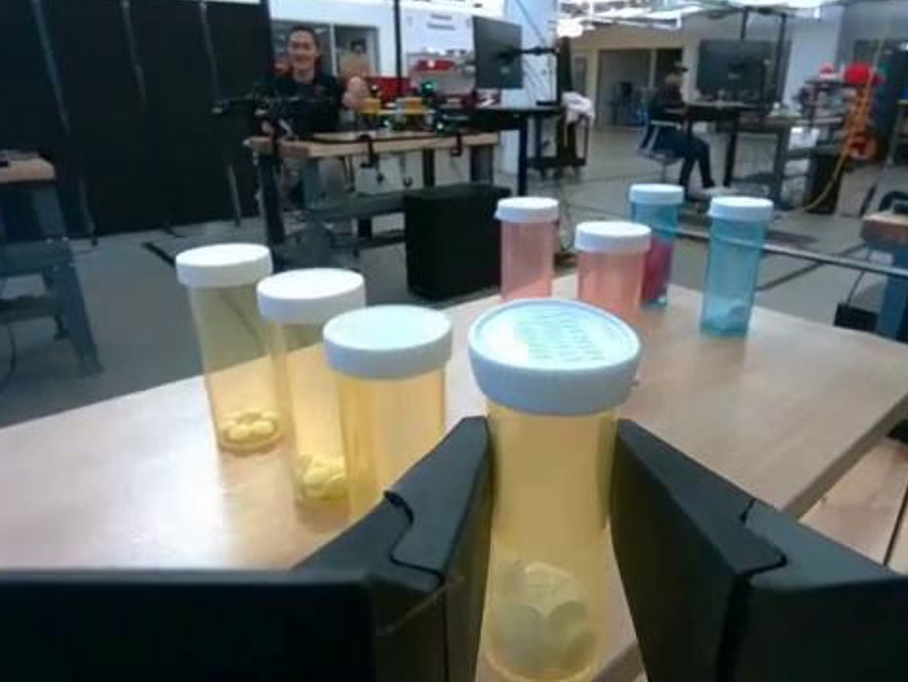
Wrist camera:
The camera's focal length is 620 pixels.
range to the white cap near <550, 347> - 0.089 m
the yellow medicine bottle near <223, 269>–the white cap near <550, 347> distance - 0.122 m
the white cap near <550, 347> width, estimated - 0.023 m
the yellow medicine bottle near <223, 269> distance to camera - 0.173 m
